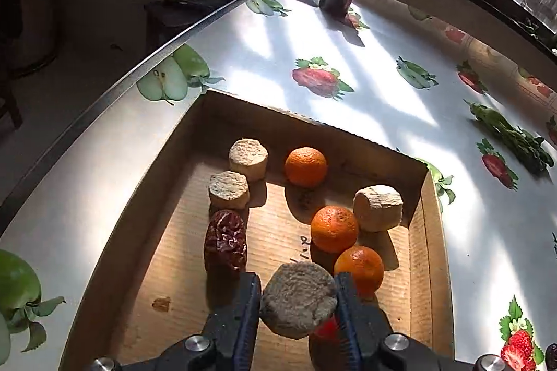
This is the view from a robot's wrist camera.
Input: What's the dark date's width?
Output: 2.5 cm
